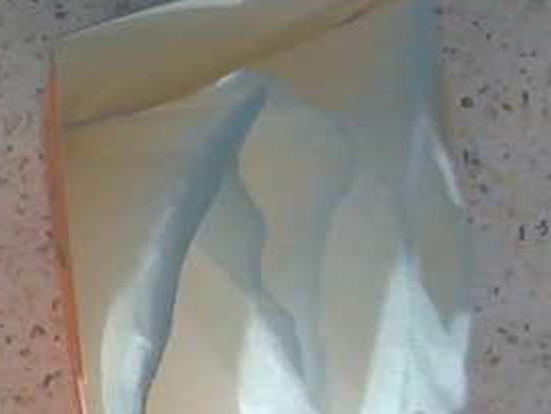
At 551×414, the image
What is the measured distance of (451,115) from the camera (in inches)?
9.07

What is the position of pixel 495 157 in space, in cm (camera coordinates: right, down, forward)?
(6.1, -1.4, 23.5)

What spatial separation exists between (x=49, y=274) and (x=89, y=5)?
2.84 inches

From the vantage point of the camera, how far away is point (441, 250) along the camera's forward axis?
8.53 inches

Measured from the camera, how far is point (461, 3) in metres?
0.234

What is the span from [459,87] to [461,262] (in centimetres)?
4.9

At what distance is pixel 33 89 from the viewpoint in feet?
0.649

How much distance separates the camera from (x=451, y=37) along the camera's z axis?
9.14 inches

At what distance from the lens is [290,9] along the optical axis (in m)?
0.203

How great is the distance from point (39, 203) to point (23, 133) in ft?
0.062

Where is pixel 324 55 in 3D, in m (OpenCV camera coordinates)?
(0.012, -0.039, 0.204)

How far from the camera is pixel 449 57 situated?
23.2 cm

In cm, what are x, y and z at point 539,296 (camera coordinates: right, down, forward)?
(7.3, 2.5, 23.7)

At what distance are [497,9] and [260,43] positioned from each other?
0.262 ft

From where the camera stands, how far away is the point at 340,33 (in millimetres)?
208

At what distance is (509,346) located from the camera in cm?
23.3
